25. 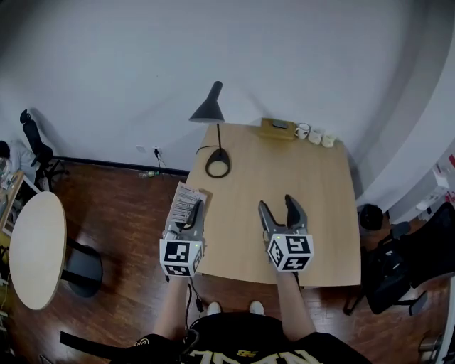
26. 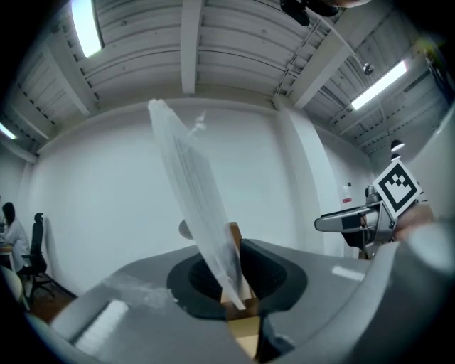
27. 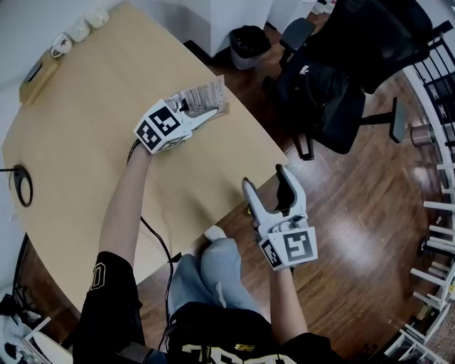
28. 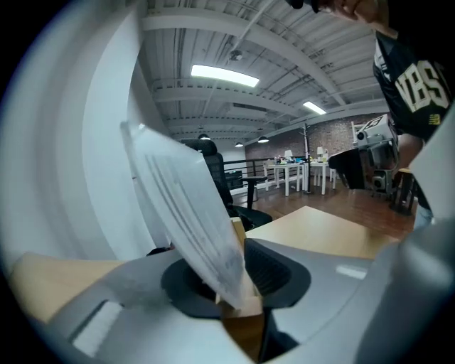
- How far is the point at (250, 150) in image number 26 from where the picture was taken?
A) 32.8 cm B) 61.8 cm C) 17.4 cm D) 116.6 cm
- D
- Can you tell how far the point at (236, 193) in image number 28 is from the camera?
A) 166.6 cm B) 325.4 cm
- B
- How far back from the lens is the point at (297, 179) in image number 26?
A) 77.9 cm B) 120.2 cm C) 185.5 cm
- B
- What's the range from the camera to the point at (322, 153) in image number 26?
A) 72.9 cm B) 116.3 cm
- B
